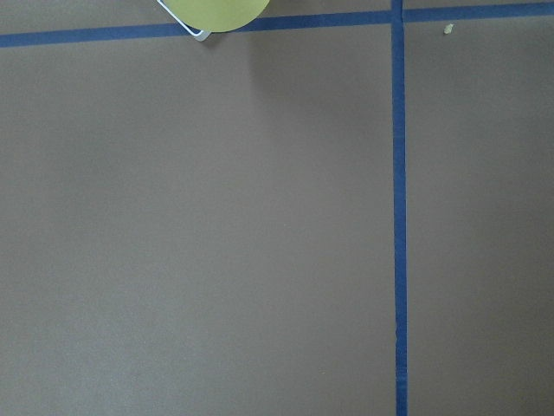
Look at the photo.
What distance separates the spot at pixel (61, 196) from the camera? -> 345 millimetres
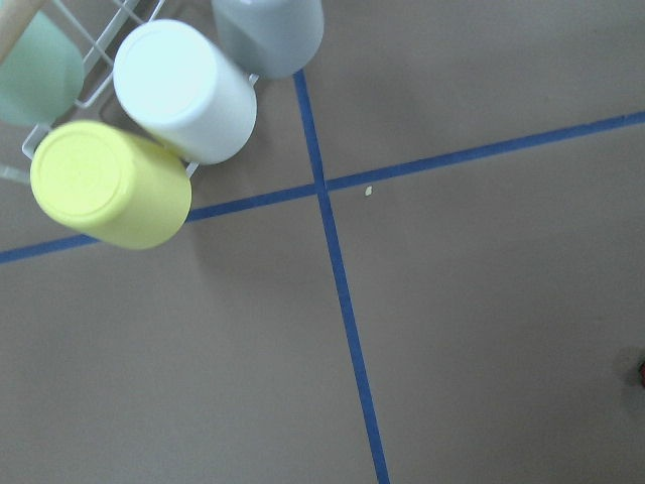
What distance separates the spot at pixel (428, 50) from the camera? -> 407 millimetres
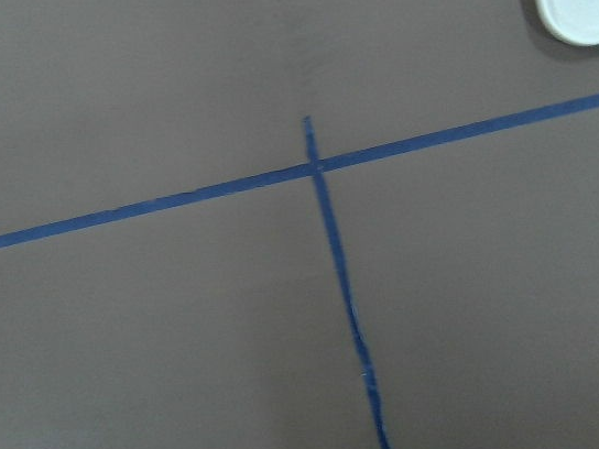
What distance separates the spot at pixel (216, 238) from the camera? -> 406 millimetres
